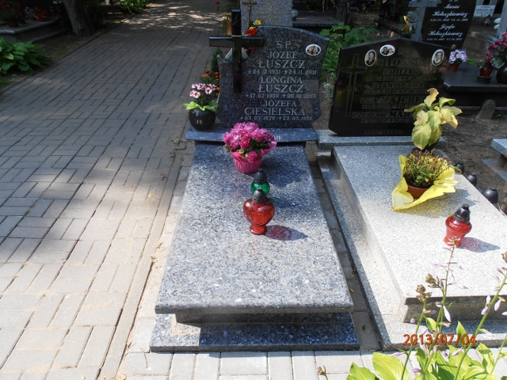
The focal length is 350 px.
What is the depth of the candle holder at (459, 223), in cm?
173.8
